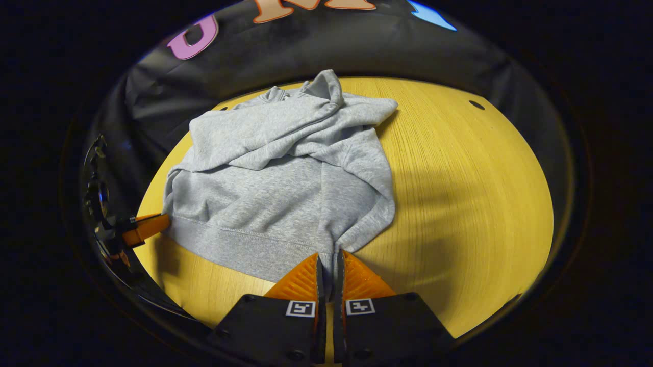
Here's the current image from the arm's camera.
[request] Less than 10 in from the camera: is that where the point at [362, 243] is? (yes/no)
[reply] yes
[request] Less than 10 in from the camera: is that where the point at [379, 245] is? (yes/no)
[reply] yes
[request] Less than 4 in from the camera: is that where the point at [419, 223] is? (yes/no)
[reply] no
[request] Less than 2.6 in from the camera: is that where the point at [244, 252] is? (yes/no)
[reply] no
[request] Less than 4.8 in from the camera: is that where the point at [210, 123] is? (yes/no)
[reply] no
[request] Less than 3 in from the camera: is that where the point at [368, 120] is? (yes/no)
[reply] no
